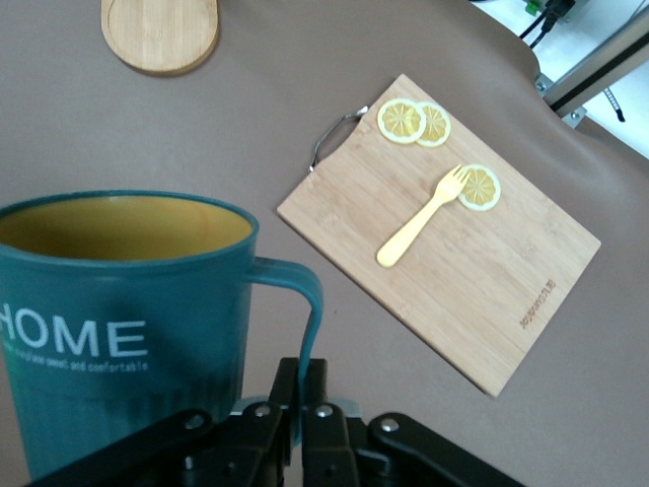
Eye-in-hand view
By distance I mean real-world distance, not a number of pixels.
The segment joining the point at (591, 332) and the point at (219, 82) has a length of 56 centimeters.
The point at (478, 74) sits 51 centimeters from the camera.
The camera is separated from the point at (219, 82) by 48 centimeters.
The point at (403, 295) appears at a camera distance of 45 centimeters.
